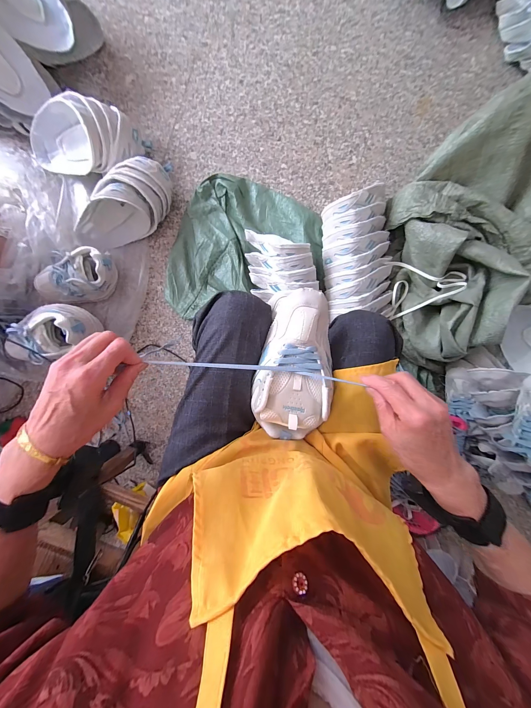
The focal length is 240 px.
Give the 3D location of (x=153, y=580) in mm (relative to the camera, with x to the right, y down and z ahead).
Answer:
(-91, 185, 197)

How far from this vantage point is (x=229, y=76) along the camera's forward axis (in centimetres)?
78.2

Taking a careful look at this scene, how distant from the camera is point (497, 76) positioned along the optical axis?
75.3 cm

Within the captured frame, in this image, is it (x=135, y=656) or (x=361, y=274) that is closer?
(x=135, y=656)

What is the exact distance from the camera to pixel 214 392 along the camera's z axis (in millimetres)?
361

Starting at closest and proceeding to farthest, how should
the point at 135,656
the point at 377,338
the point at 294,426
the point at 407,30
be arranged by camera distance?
the point at 135,656, the point at 294,426, the point at 377,338, the point at 407,30

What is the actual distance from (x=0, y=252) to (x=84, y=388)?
2.952 ft

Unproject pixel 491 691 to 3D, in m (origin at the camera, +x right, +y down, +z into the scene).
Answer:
(0.158, 0.236, 0.169)

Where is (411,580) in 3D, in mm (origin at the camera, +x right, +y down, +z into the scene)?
(126, 196, 209)

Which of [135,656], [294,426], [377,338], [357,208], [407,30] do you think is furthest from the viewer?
[407,30]

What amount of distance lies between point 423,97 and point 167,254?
962 millimetres

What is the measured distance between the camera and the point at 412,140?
78.0cm

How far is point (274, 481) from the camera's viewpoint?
0.914 ft

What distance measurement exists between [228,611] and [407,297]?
0.81m

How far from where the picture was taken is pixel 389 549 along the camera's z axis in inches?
8.77

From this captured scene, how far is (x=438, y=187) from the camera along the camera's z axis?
65.7cm

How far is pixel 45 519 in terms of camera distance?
0.44 m

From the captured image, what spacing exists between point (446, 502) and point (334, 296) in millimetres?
542

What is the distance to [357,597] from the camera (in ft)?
0.60

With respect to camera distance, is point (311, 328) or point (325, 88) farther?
point (325, 88)

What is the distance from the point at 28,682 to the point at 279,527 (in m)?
0.19

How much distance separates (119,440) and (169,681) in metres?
0.80

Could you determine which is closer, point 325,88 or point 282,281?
point 282,281
